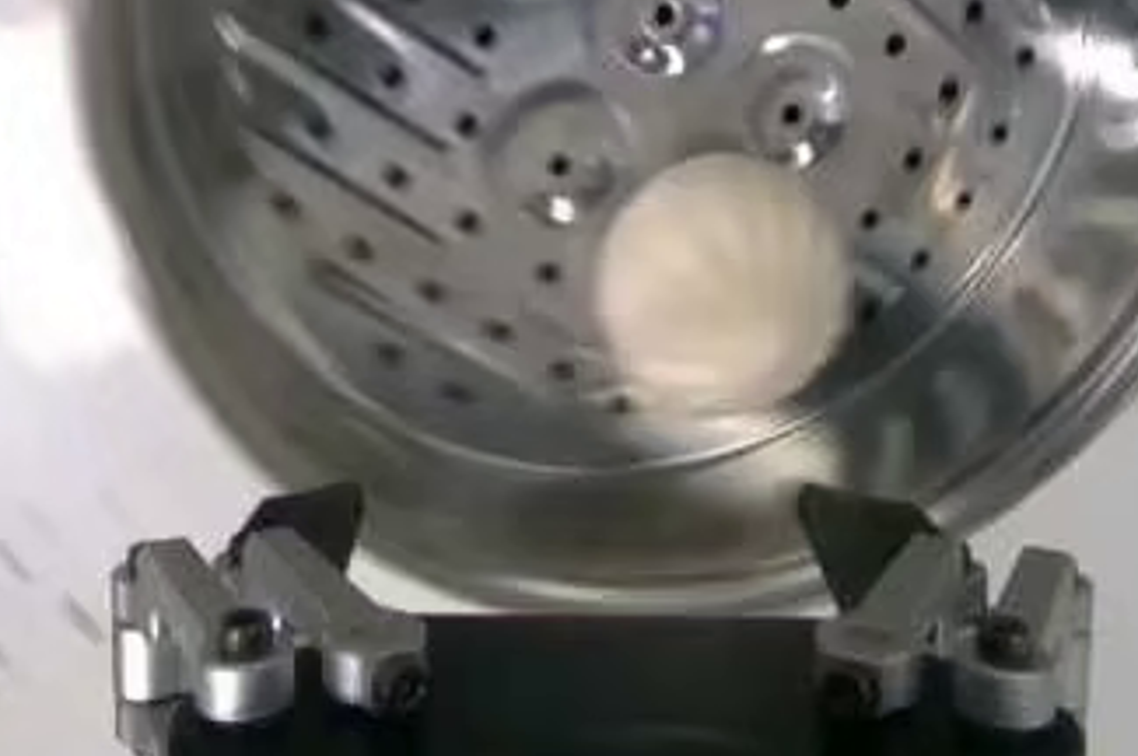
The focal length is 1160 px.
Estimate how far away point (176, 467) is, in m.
0.490
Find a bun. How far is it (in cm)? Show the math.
Pixel: (719, 278)
Opposite edges: (724, 152), (724, 411)
Apparent size = 411 - 152 = 259 px
True size ≈ 7.5 cm
Distance = focal length * true size / apparent size = 1160 * 7.5 / 259 = 33.6 cm
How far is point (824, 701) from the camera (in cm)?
15.1
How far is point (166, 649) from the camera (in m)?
0.158
